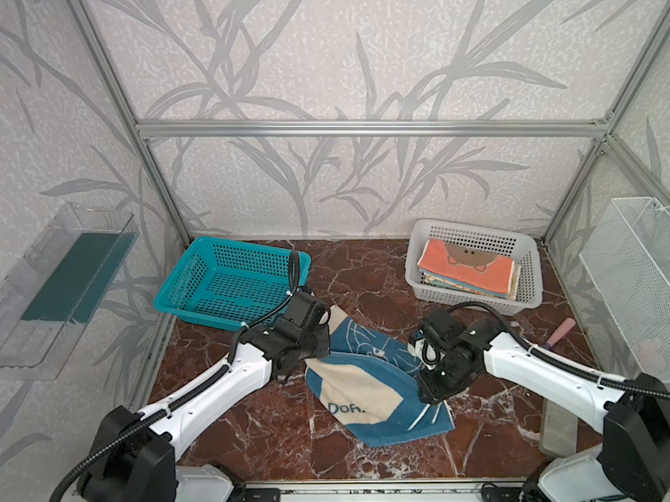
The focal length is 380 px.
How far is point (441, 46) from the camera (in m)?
0.848
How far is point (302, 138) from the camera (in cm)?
102.1
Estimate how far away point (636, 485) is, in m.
0.448
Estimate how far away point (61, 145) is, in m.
0.755
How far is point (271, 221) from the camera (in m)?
1.241
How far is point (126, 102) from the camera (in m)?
0.908
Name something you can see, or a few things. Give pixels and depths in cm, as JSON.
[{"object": "brown red bear towel", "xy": [482, 265], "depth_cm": 110.7}, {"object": "white wire mesh basket", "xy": [662, 314], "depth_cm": 80.7}]
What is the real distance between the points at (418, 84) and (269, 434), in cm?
89.5
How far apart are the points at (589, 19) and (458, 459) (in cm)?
98.4
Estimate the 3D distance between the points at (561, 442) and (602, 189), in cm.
67.7
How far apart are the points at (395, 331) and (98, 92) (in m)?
0.909
